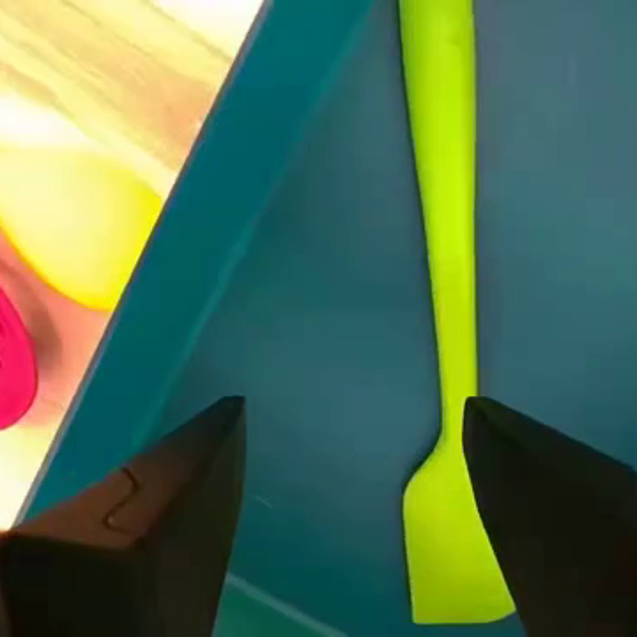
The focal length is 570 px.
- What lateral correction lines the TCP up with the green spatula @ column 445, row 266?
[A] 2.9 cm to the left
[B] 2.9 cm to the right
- B
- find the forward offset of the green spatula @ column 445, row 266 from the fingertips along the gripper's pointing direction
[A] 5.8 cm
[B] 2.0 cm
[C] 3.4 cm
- A
